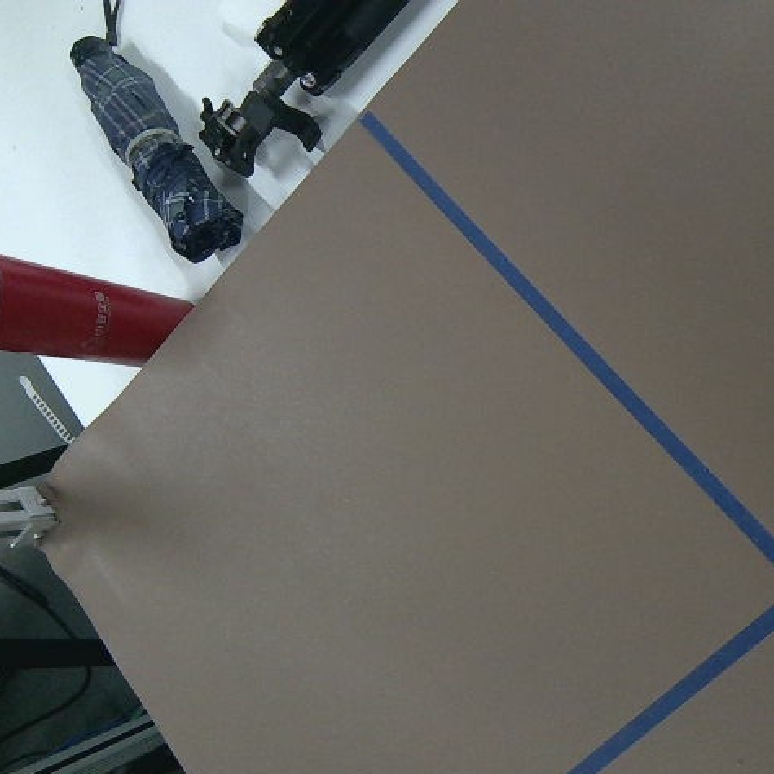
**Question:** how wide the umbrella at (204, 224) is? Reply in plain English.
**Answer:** That'd be about 2.0 inches.

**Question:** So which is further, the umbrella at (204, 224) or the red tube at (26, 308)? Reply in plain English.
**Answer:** It's the umbrella.

